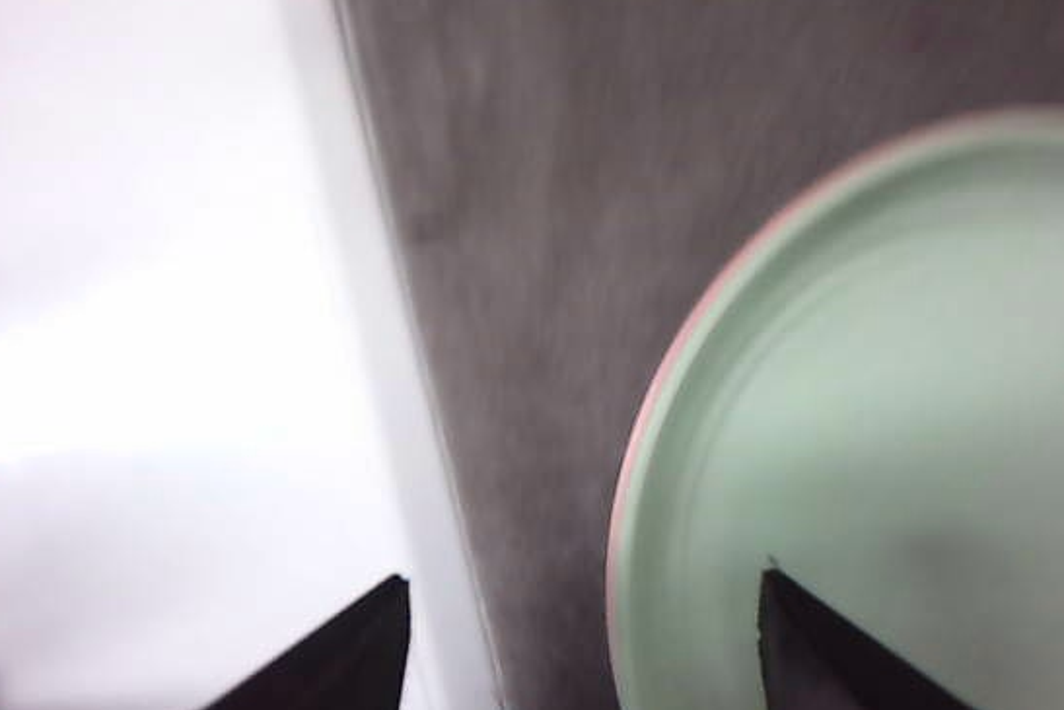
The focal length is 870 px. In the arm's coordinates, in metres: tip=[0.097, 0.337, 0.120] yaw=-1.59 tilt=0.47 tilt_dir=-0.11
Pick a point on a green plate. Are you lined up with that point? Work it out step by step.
Green plate: at (921, 403)
Spot straight below the gripper: (565, 548)
Error right in the image: about 0.088 m
Error up in the image: about 0.039 m
Image right, in the arm's axes = (cos(yaw), sin(yaw)) = (cos(-1.59), sin(-1.59)) = (-0.019, -1.000)
Image up, in the arm's axes = (-sin(yaw), cos(yaw)) = (1.000, -0.019)
Move = error right * image right + error up * image up = 0.088 * (-0.019, -1.000) + 0.039 * (1.000, -0.019) = (0.037, -0.089) m
Target = tip + move = (0.097, 0.337) + (0.037, -0.089) = (0.134, 0.248) m
Distance to move = sqrt(0.037^2 + (-0.089)^2) = 0.096 m
Lined up (within 0.02 m)? 0.096 >= 0.02, so no
